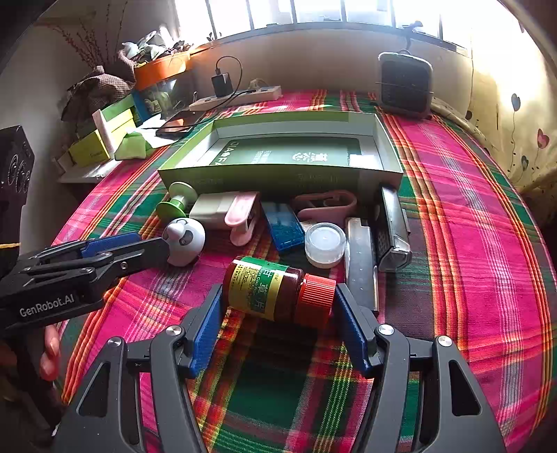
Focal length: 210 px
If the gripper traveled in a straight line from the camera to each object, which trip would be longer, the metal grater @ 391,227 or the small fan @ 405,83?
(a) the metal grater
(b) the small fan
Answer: (b) the small fan
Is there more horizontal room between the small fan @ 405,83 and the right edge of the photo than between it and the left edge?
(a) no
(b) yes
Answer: (a) no
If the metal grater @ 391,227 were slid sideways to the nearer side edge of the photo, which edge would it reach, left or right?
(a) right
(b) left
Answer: (a) right
